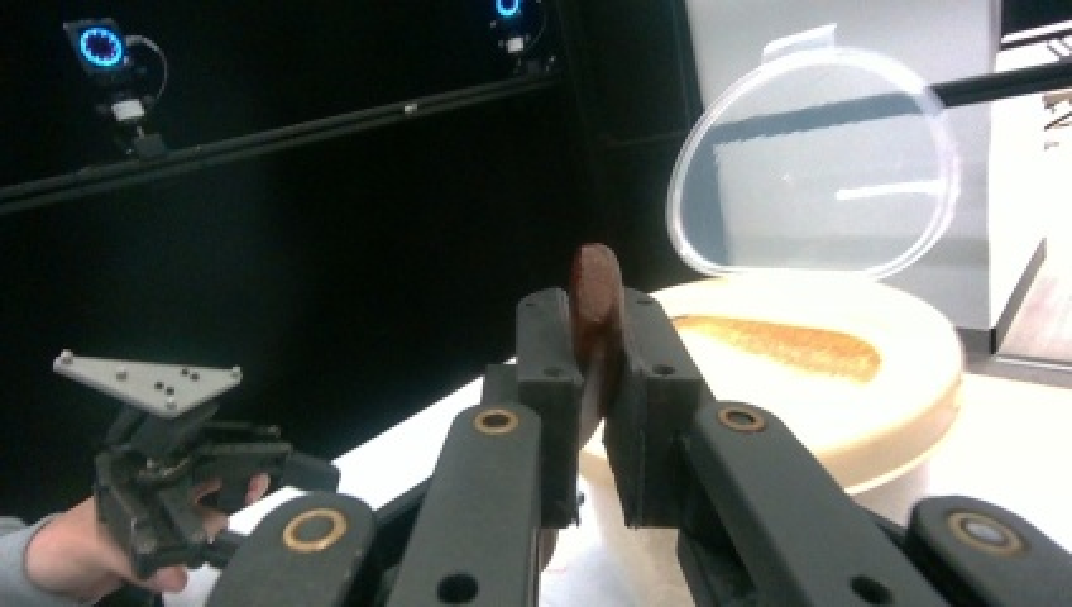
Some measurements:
**How broad is the lid?**
I'd estimate 15.6 centimeters.

**What's the camera's distance to the lid?**
It's roughly 30.6 centimeters from the lens.

